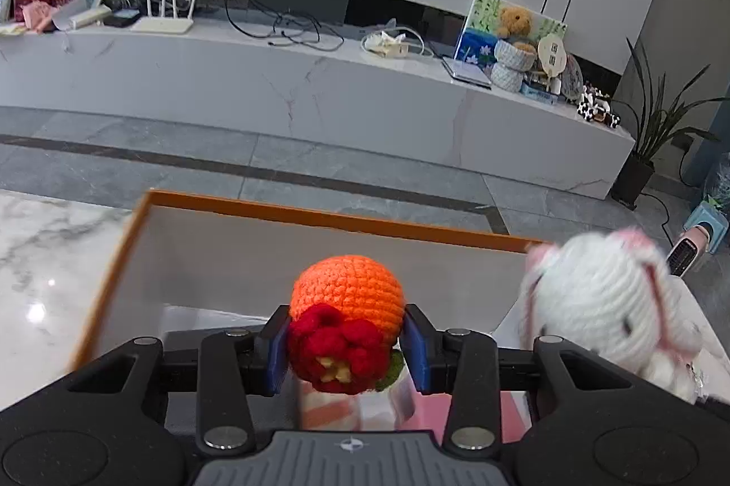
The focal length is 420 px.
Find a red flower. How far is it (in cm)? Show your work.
Pixel: (340, 356)
Edge pixels: (288, 333), (386, 372)
Size in the image = √((386 - 288)² + (372 - 333)²) = 105 px
Actual size ≈ 3.1 cm
Distance = focal length × actual size / size in the image = 420 × 3.1 / 105 = 12.4 cm
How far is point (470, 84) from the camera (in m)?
1.288
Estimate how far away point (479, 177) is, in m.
1.451
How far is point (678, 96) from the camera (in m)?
1.312
